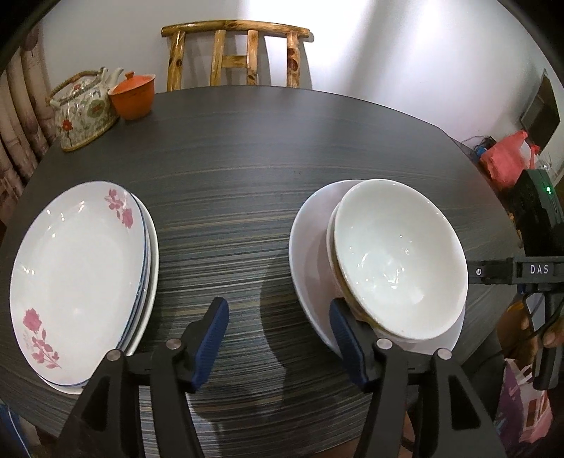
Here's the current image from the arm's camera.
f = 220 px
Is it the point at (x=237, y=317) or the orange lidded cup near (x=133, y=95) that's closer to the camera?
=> point at (x=237, y=317)
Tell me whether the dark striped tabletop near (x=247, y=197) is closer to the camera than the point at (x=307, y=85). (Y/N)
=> Y
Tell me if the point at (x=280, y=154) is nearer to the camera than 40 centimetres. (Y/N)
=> Y
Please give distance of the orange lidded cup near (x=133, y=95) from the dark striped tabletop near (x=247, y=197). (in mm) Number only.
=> 273
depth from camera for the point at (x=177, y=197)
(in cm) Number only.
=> 19.8
